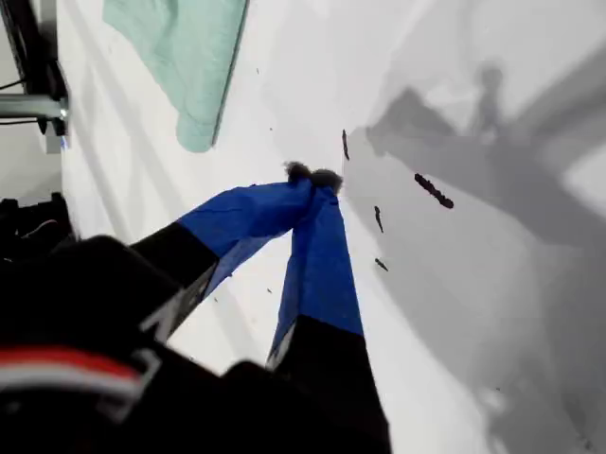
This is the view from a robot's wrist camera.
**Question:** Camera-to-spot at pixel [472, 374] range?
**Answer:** 13.6 cm

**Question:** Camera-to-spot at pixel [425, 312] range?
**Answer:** 14.5 cm

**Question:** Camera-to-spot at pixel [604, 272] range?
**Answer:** 9.8 cm

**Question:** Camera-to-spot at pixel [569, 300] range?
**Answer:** 10.6 cm

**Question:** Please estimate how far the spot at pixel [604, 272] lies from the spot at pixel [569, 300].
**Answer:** 1.1 cm

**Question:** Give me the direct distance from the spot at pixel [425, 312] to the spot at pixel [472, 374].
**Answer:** 2.2 cm

